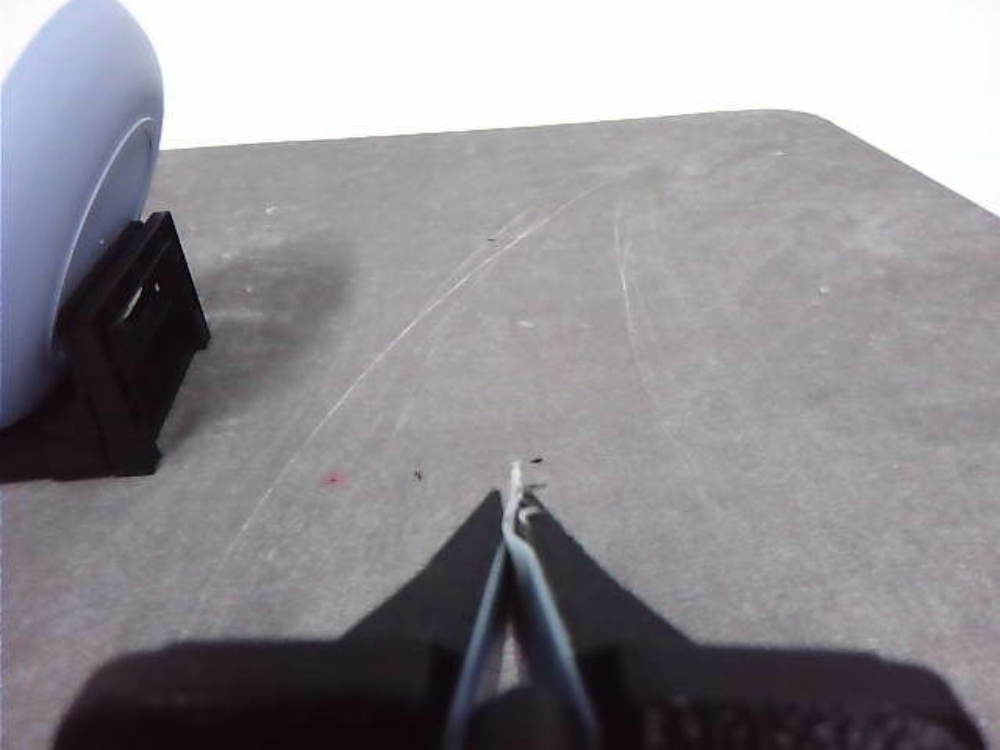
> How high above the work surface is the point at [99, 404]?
Its height is 3.7 cm.
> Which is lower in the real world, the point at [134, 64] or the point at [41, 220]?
It's the point at [41, 220].
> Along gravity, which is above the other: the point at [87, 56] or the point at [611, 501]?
The point at [87, 56] is higher.
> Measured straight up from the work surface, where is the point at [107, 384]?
Its height is 4.5 cm.
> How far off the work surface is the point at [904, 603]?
Its height is 0.0 cm.
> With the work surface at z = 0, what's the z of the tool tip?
I'd estimate 11.2 cm.
